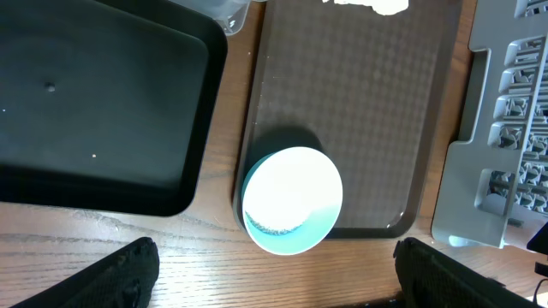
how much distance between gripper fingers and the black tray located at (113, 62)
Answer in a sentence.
The gap is 24.7 cm.
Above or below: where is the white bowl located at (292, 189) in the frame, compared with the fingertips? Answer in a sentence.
The white bowl located at (292, 189) appears above the fingertips in the frame.
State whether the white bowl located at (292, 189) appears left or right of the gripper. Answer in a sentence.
I'm going with right.
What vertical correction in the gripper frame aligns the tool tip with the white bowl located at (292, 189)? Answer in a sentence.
The gripper should go 11.3 cm down.
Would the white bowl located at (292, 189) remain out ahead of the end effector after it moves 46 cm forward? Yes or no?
no
